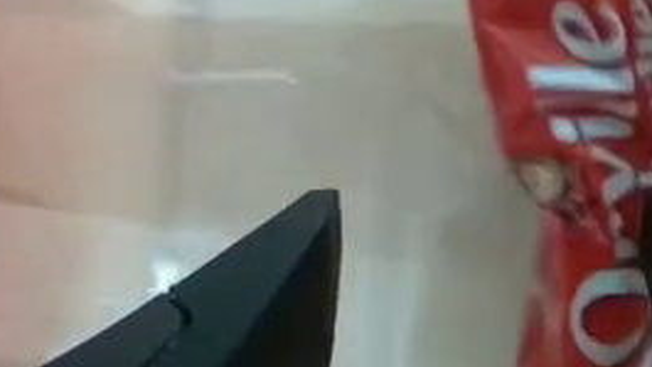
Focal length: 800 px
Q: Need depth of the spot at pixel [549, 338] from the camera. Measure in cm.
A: 11.2 centimetres
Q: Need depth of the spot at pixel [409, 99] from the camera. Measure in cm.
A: 15.4 centimetres
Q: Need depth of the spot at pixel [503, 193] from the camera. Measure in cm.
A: 14.6 centimetres
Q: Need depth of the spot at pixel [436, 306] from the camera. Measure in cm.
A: 15.2 centimetres
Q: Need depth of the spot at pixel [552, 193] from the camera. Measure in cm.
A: 10.9 centimetres
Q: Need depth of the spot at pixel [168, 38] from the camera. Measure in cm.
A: 18.1 centimetres
